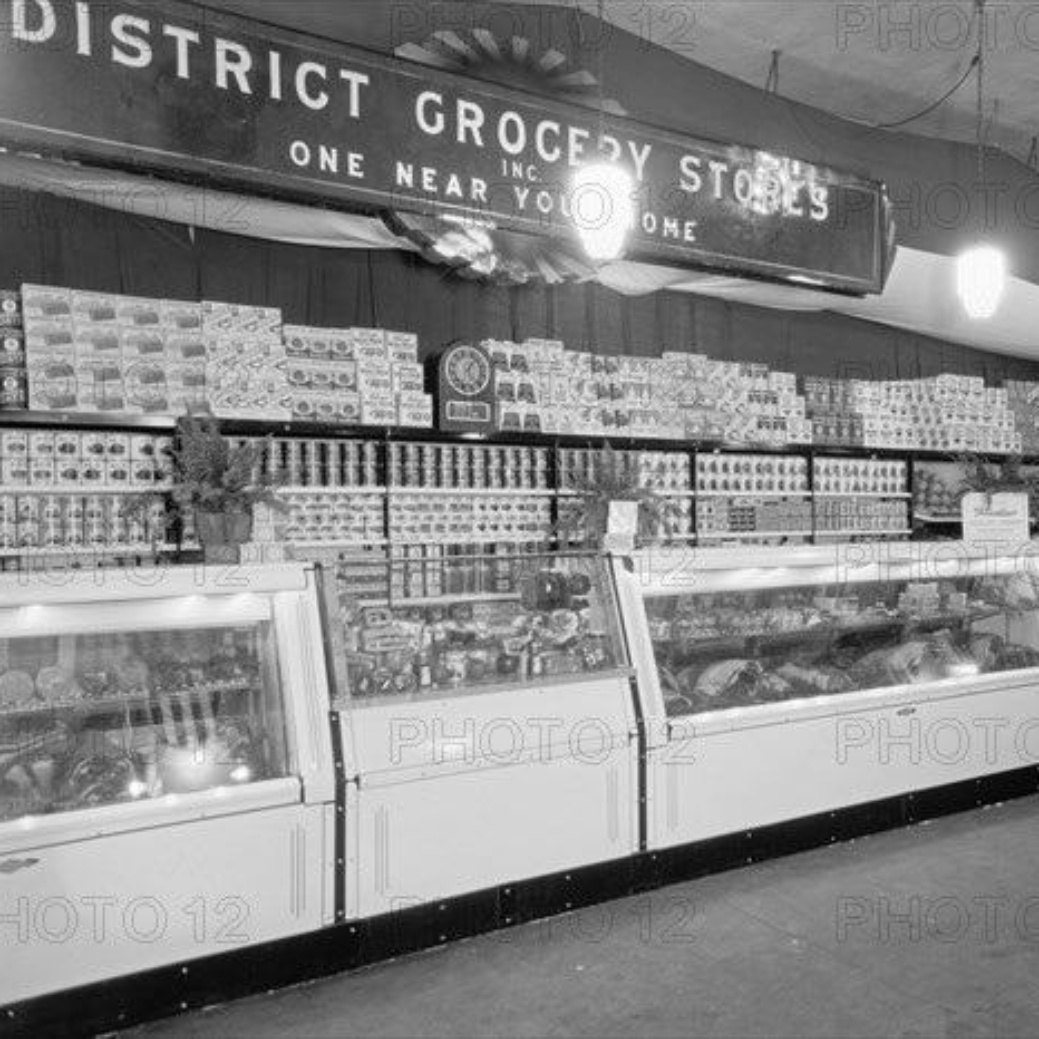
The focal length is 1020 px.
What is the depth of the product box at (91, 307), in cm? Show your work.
Opposite edges: (71, 309), (116, 309)
Real size ~ 19.5 cm
Size in the image = 116 - 71 = 45 px
Distance from the camera = focal length * real size / size in the image = 1020 * 19.5 / 45 = 442.0 cm
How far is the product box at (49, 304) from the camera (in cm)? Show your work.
Opposite edges: (21, 304), (71, 304)
Real size ~ 21.5 cm
Size in the image = 71 - 21 = 50 px
Distance from the camera = focal length * real size / size in the image = 1020 * 21.5 / 50 = 438.6 cm
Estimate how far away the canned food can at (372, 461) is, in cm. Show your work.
Opposite edges: (372, 440), (374, 487)
Real size ~ 24.0 cm
Size in the image = sqrt((374 - 372)**2 + (487 - 440)**2) = 47 px
Distance from the camera = focal length * real size / size in the image = 1020 * 24.0 / 47 = 520.9 cm
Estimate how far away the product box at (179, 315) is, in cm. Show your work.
Opposite edges: (160, 315), (201, 315)
Real size ~ 18.6 cm
Size in the image = 201 - 160 = 41 px
Distance from the camera = focal length * real size / size in the image = 1020 * 18.6 / 41 = 462.7 cm
